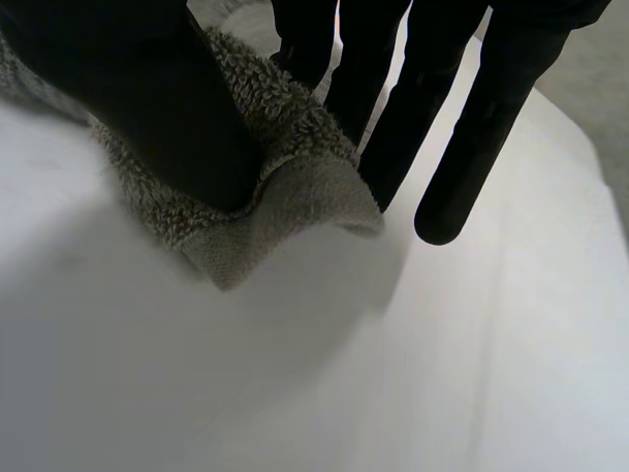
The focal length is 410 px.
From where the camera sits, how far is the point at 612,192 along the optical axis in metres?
0.588

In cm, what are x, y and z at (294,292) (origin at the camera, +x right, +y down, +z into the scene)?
(-0.7, 1.9, 14.0)

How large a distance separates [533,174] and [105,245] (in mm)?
322

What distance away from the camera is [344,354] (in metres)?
0.136

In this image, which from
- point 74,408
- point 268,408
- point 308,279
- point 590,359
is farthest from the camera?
point 590,359

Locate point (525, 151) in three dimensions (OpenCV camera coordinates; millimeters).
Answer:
(183, -74, 351)

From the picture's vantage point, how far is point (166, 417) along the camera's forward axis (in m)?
0.100

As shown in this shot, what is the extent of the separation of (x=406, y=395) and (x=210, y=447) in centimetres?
6.9

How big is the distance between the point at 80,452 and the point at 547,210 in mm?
312

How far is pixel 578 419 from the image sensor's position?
177 millimetres

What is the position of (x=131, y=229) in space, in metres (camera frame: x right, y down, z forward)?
(-0.056, -0.002, 0.123)

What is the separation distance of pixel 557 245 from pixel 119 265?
26.7 centimetres

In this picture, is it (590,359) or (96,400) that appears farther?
(590,359)

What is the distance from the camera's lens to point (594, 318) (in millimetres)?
237

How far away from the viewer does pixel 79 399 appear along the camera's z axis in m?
0.093

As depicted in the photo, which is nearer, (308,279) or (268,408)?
(268,408)

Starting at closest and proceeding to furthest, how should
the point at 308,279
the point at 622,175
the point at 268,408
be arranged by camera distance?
the point at 268,408 < the point at 308,279 < the point at 622,175

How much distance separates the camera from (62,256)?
0.109 metres

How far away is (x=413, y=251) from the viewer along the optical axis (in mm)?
187

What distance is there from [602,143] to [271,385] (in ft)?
2.066

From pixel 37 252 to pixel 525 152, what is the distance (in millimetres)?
360

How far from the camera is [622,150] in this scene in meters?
0.555

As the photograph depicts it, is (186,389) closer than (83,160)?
Yes
